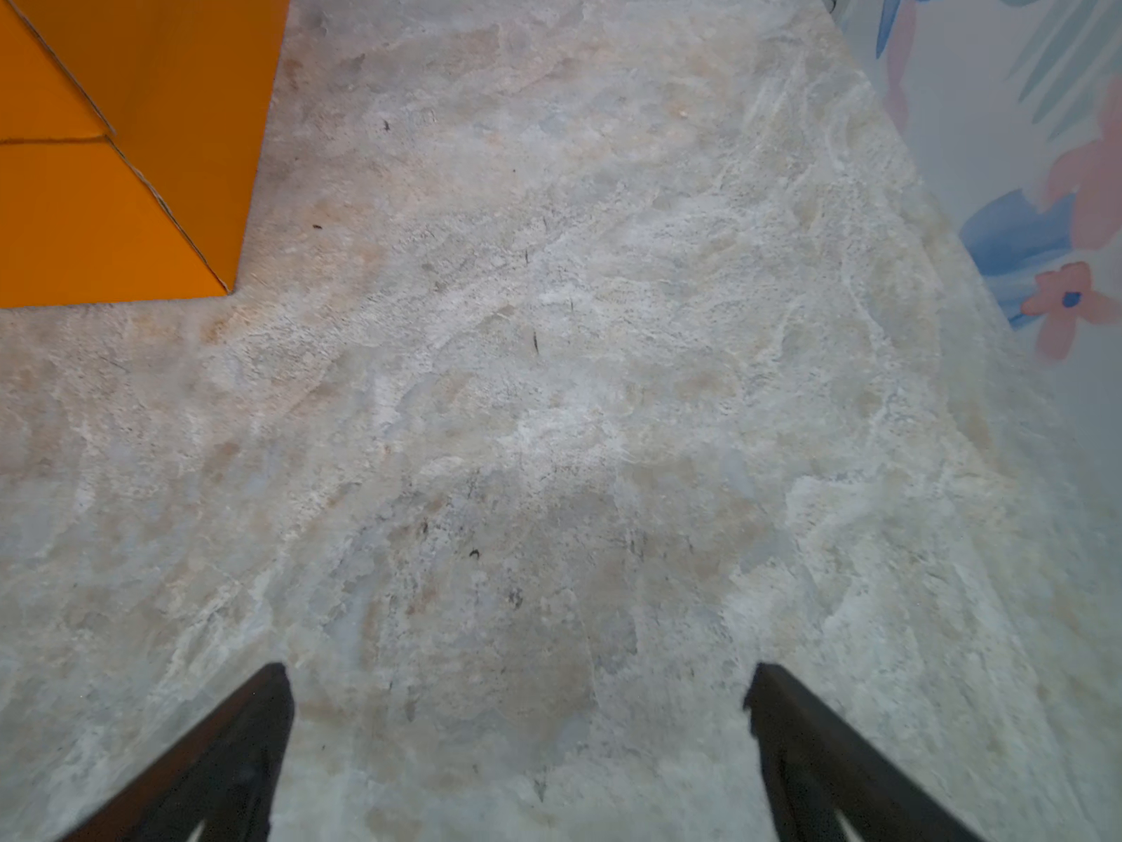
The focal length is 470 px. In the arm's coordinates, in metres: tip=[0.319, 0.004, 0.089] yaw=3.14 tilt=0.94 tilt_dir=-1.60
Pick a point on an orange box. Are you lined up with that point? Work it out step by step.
Orange box: pixel (78, 118)
Going straight down, the gripper lands at: (526, 687)
Offset right in the picture ≈ -0.141 m
Offset up in the picture ≈ 0.144 m
Picture right, in the arm's axes = (cos(yaw), sin(yaw)) = (cos(3.14), sin(3.14)) = (-1.000, 0.002)
Picture up, in the arm's axes = (-sin(yaw), cos(yaw)) = (-0.002, -1.000)
Move = offset right * picture right + offset up * picture up = -0.141 * (-1.000, 0.002) + 0.144 * (-0.002, -1.000) = (0.141, -0.144) m
New position = tip + move = (0.319, 0.004) + (0.141, -0.144) = (0.460, -0.140) m
Distance to move = sqrt(0.141^2 + (-0.144)^2) = 0.202 m
Lined up (within 0.02 m)? 0.202 >= 0.02, so no
